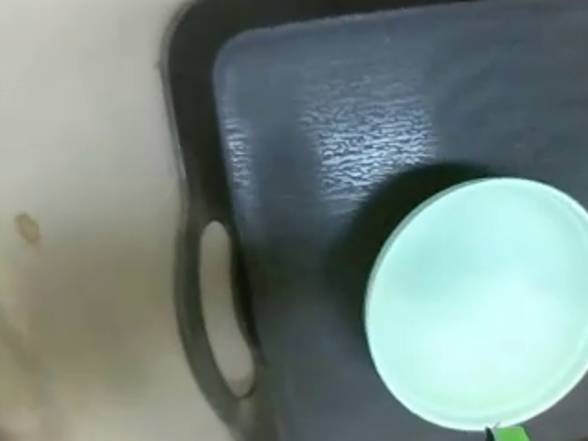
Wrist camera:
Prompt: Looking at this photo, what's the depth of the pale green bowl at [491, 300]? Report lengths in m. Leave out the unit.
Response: 0.284

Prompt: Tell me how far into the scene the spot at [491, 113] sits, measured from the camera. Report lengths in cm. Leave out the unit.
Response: 31.2

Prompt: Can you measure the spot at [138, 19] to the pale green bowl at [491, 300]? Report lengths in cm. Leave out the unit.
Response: 20.5

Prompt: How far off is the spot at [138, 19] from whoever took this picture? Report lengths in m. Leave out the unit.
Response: 0.294

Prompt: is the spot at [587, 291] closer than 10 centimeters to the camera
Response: No

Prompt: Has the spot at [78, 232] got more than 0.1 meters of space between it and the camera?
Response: Yes

